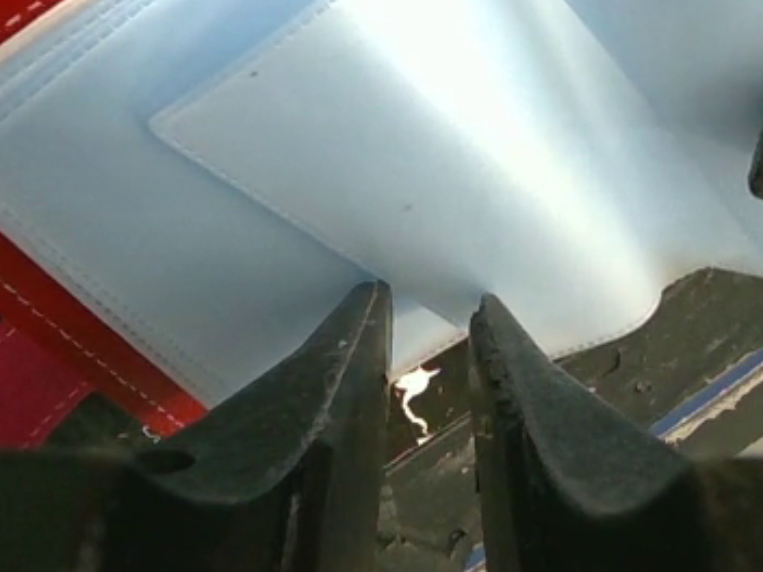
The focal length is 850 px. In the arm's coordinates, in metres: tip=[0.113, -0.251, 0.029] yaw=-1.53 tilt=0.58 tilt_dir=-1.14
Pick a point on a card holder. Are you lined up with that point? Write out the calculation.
Card holder: at (484, 50)
Spot straight below the gripper: (425, 304)
Gap right in the picture: about 0.008 m
Gap up in the picture: about 0.050 m
Picture right, in the arm's axes = (cos(yaw), sin(yaw)) = (cos(-1.53), sin(-1.53)) = (0.041, -0.999)
Picture up, in the arm's axes = (-sin(yaw), cos(yaw)) = (0.999, 0.041)
Move = gap right * picture right + gap up * picture up = 0.008 * (0.041, -0.999) + 0.050 * (0.999, 0.041) = (0.050, -0.006) m
New position = tip + move = (0.113, -0.251) + (0.050, -0.006) = (0.163, -0.257) m
Length of the move = sqrt(0.050^2 + (-0.006)^2) = 0.050 m
Lined up (within 0.02 m)? 0.050 >= 0.02, so no
